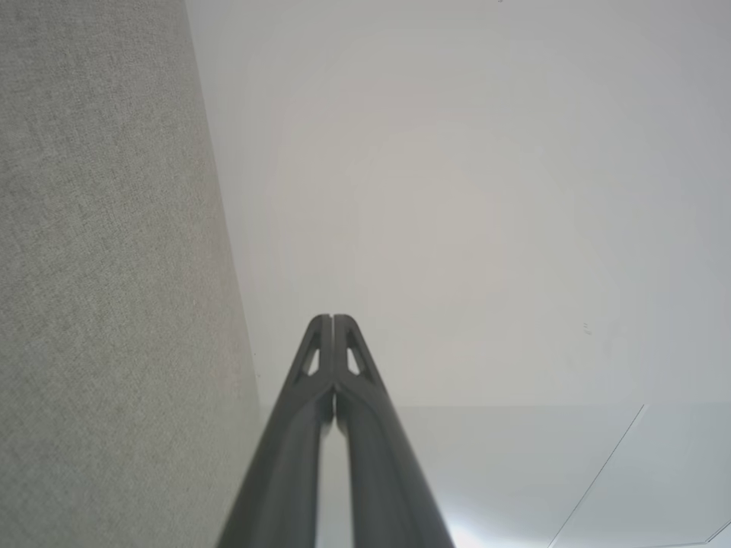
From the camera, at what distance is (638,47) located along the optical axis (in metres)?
0.412

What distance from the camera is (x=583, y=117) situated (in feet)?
1.454

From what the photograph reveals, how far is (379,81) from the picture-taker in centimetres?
42.1

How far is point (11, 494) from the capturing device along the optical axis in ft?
0.471

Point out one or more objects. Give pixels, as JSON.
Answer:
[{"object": "pale wall", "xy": [499, 190]}]

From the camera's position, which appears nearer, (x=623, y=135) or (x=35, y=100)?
(x=35, y=100)

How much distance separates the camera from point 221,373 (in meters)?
0.385

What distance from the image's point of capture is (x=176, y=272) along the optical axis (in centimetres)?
28.0

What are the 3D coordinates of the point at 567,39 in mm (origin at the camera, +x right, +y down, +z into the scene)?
(220, -256, 407)

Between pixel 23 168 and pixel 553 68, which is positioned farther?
pixel 553 68

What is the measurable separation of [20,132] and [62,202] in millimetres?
36

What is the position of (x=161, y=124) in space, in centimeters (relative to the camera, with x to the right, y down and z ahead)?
(-15.1, -11.1, 26.1)

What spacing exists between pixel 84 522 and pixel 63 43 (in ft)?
0.815

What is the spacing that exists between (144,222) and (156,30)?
5.82 inches

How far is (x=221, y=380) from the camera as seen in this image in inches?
15.14

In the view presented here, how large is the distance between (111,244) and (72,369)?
0.071m

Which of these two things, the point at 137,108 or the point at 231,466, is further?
the point at 231,466

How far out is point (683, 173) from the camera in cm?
47.6
